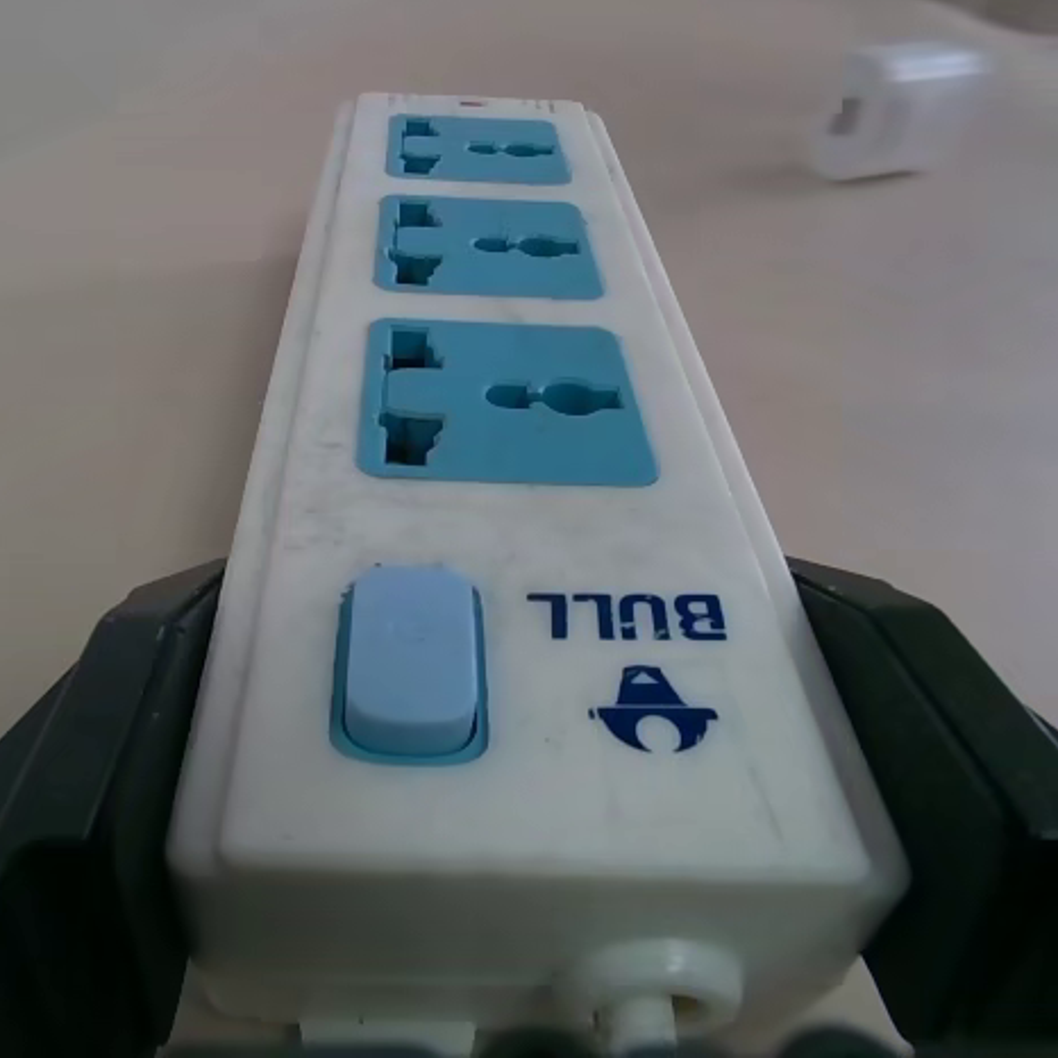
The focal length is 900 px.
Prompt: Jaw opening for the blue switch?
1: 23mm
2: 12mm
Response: 2

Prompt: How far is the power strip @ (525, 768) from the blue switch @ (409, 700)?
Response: 10mm

